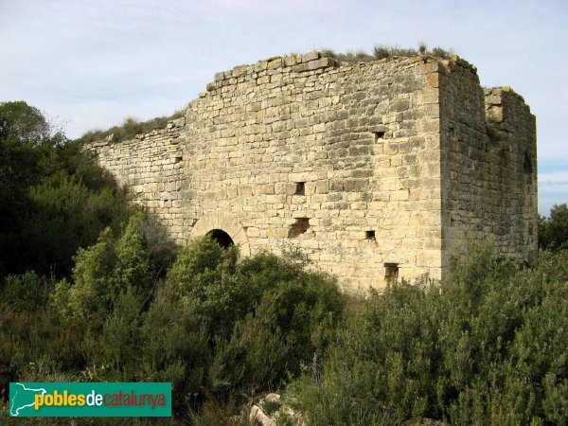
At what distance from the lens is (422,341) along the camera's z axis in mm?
5656

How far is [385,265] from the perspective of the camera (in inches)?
314

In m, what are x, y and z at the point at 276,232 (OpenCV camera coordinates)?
(-0.12, 0.33, 9.26)

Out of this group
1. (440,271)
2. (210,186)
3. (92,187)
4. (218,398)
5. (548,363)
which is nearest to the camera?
(548,363)

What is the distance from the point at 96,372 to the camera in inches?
237

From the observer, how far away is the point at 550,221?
15.6 metres

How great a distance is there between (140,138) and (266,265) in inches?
212

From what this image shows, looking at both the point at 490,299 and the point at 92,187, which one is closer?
the point at 490,299

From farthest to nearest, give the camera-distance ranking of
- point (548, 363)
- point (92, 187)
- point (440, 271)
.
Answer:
point (92, 187) → point (440, 271) → point (548, 363)

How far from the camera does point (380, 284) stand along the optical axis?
7.95 m

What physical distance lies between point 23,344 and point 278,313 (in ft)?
10.4

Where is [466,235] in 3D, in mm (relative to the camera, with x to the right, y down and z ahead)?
(2529, 309, 7586)

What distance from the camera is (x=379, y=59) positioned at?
852 cm

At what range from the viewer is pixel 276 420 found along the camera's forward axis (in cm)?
549

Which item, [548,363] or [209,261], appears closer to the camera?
[548,363]

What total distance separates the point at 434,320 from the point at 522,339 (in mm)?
891

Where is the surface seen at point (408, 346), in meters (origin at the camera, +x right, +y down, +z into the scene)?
(1.30, 1.40, 5.71)

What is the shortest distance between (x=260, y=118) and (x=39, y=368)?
18.1ft

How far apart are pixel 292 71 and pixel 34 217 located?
539cm

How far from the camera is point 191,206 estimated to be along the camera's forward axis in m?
10.8

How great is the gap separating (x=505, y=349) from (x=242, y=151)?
19.4 feet

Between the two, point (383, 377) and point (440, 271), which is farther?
point (440, 271)

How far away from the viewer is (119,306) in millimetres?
7098
